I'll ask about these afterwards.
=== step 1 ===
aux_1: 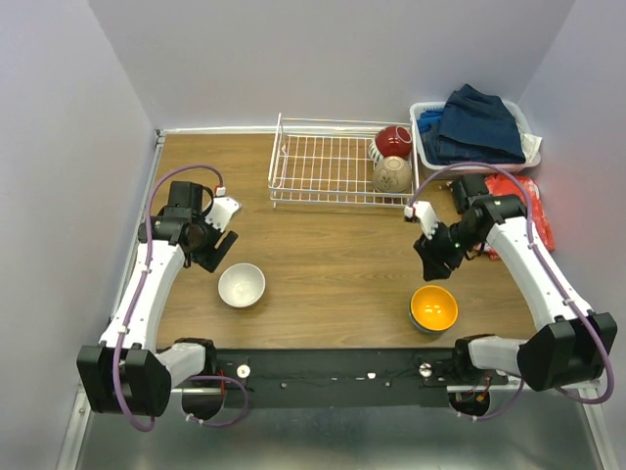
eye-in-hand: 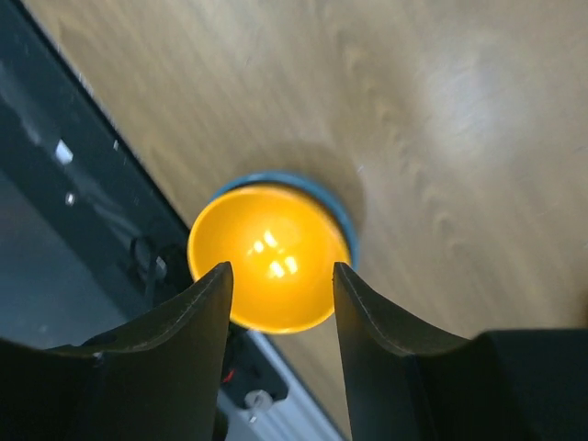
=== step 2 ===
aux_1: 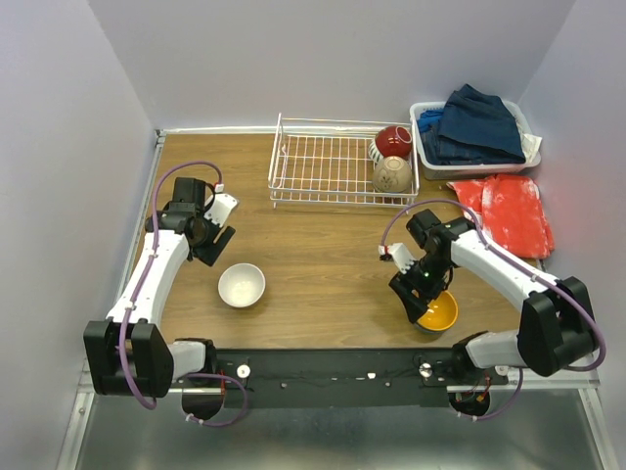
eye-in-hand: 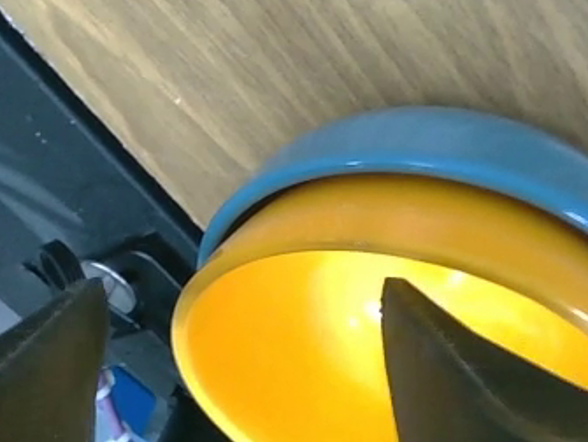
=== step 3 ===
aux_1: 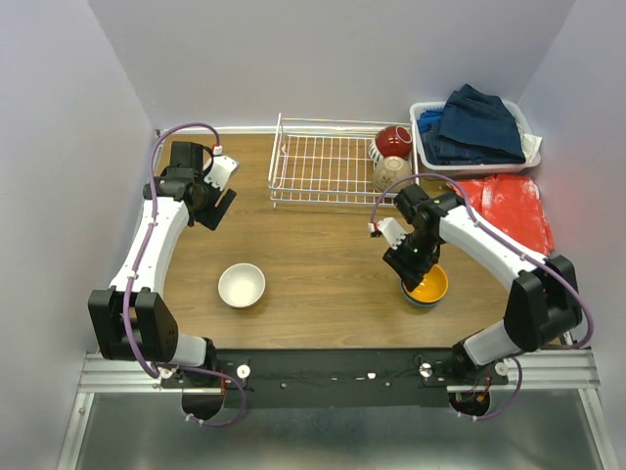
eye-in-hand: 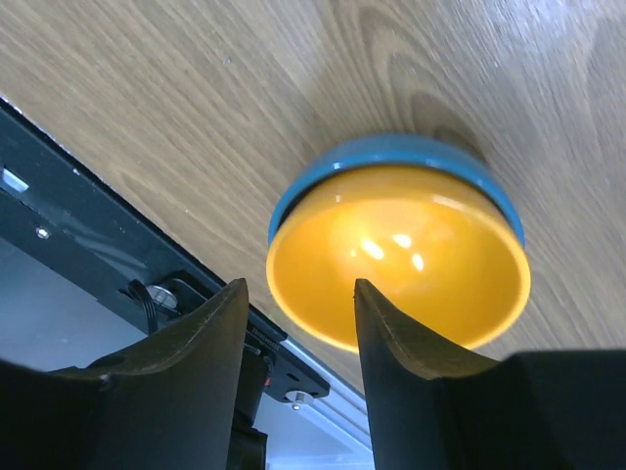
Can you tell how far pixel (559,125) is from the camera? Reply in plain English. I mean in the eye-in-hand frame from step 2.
The distance between the lens and pixel (559,125) is 16.3 cm.
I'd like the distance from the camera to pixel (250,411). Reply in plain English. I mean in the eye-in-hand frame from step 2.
In camera coordinates, pixel (250,411) has a depth of 19.2 cm.
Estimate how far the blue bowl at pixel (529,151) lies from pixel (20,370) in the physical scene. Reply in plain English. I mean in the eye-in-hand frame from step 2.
The estimated distance from the blue bowl at pixel (529,151) to pixel (20,370) is 9.8 cm.
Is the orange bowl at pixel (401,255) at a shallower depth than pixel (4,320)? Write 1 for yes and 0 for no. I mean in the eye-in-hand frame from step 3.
1
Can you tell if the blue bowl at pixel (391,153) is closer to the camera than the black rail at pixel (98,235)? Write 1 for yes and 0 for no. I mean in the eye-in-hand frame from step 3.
1
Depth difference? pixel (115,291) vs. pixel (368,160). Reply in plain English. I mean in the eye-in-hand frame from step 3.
The distance from the camera to pixel (115,291) minus the distance to pixel (368,160) comes out to 17.6 cm.
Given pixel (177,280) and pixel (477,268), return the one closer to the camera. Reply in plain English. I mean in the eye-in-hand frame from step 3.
In the comparison between pixel (177,280) and pixel (477,268), the closer to the camera is pixel (477,268).
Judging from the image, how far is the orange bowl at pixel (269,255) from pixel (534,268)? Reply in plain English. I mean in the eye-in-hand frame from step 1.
From the orange bowl at pixel (269,255) to pixel (534,268) it is 20.2 cm.
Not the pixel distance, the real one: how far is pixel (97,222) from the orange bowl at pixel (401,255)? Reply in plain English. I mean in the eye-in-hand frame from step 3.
The distance of pixel (97,222) from the orange bowl at pixel (401,255) is about 21.3 cm.
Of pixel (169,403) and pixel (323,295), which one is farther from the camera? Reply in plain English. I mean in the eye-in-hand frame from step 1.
Looking at pixel (323,295) and pixel (169,403), the one further back is pixel (323,295).
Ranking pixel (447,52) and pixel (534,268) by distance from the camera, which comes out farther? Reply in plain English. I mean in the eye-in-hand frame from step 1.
Checking pixel (447,52) against pixel (534,268), the farther from the camera turns out to be pixel (534,268).
